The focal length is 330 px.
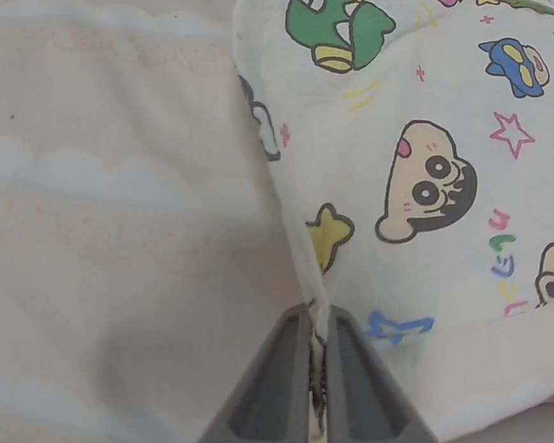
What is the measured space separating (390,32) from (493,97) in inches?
2.22

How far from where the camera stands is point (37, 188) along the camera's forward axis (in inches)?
4.08

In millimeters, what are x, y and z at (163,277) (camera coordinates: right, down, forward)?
(-35, 18, 103)

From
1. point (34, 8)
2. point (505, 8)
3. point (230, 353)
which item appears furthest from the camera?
point (505, 8)

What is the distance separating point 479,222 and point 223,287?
0.088 m

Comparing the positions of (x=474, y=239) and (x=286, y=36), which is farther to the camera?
(x=286, y=36)

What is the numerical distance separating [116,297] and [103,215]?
2.7 centimetres

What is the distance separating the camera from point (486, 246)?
101 millimetres

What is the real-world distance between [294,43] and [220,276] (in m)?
0.095

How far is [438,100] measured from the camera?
117 mm

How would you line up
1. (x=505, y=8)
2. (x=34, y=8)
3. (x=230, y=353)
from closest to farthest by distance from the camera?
(x=230, y=353) → (x=34, y=8) → (x=505, y=8)

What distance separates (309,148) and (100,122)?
7.8cm

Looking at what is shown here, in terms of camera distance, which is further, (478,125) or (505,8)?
(505,8)

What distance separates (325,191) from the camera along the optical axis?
10.4cm

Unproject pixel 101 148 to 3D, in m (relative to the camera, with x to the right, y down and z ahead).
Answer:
(-0.063, -0.023, 0.110)

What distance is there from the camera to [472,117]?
0.384ft

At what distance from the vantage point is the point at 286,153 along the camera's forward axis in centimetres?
10.8

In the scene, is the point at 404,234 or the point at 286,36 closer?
the point at 404,234

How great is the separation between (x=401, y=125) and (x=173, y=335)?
0.104m

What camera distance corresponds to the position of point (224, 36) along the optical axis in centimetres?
12.8

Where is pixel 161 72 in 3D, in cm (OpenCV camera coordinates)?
(-4.8, -5.8, 12.1)

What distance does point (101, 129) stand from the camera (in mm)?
112

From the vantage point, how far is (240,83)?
12.2 centimetres
